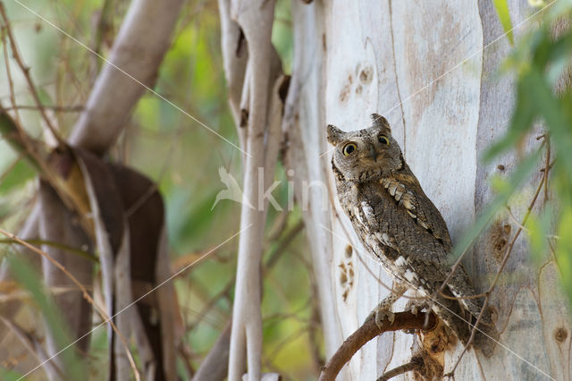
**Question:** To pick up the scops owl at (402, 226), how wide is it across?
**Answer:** 62 millimeters wide.

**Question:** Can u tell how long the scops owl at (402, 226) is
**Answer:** It's about 210 millimeters long.

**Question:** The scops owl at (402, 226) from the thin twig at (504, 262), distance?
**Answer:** Around 97 millimeters, point to point.

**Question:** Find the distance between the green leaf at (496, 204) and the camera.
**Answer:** About 532 millimeters.

